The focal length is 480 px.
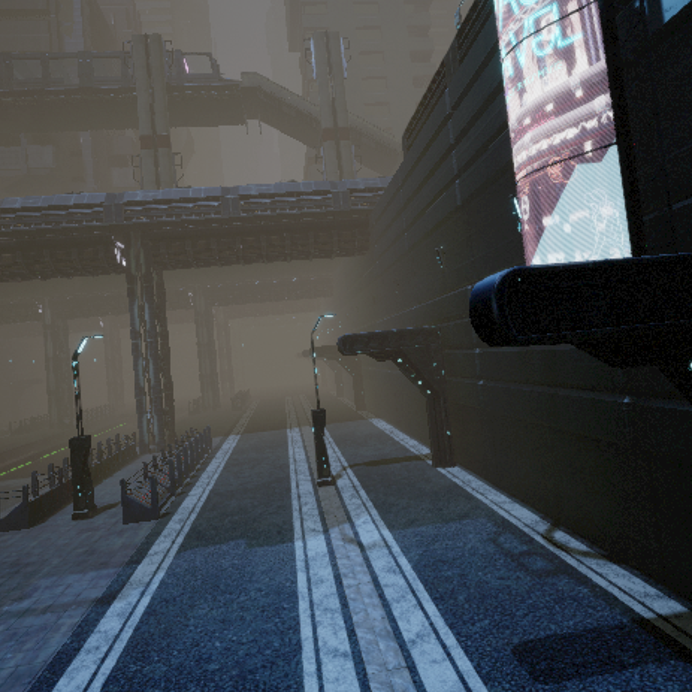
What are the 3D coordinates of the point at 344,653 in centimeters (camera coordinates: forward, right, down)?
(713, -2, 444)

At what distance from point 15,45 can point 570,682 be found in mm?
65125

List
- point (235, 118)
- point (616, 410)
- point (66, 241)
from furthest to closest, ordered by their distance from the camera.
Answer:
point (235, 118) → point (66, 241) → point (616, 410)

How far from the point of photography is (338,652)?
715cm

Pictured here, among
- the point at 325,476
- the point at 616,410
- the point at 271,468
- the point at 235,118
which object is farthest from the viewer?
the point at 235,118

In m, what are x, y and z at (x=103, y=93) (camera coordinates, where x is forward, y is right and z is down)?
(37.37, -19.45, -20.37)

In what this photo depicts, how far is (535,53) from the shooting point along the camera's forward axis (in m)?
9.40

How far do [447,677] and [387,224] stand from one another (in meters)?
19.3

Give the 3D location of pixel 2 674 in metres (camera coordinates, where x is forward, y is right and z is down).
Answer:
(7.38, -5.19, 4.94)

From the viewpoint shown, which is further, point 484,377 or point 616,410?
point 484,377

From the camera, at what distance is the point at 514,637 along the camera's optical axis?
7099mm

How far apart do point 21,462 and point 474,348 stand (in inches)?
1210

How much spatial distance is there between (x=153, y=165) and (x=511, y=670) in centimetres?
3808

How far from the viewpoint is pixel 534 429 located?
38.0ft

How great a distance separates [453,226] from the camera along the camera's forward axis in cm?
1520

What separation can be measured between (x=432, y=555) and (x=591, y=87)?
30.5ft

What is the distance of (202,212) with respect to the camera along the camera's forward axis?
25.3 m

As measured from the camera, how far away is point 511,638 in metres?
7.07

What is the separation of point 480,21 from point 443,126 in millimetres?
3075

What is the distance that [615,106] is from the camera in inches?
272

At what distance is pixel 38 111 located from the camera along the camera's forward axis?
37.7 m

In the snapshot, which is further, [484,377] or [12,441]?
[12,441]

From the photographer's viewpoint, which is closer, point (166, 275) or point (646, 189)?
point (646, 189)
